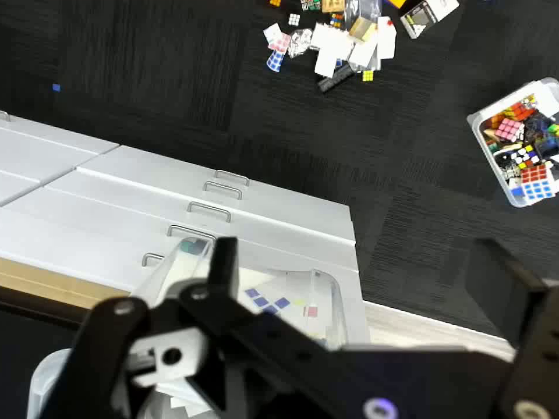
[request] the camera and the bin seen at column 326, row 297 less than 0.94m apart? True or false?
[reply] true
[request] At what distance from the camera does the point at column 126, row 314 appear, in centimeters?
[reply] 10.3cm
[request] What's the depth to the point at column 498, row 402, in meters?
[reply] 0.075m
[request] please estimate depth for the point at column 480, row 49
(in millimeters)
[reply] 1290mm
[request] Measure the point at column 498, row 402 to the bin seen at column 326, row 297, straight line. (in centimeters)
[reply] 46.2cm
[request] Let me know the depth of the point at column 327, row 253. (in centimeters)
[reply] 104.3cm
